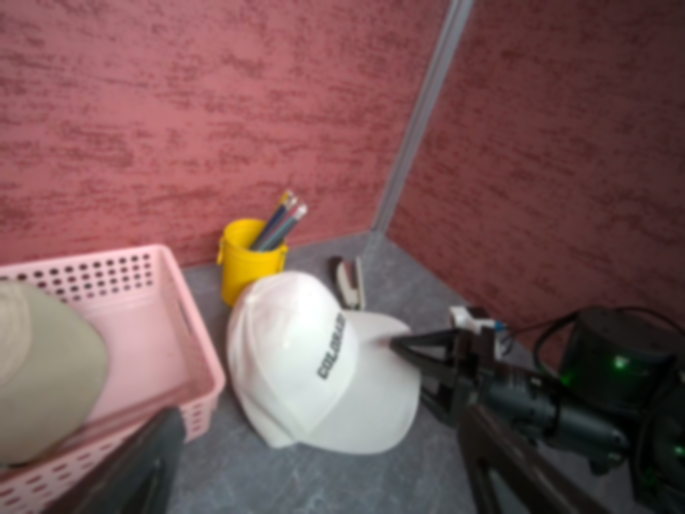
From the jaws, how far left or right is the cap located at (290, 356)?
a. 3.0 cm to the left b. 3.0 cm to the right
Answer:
a
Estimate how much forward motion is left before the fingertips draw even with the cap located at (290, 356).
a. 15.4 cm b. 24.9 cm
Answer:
a
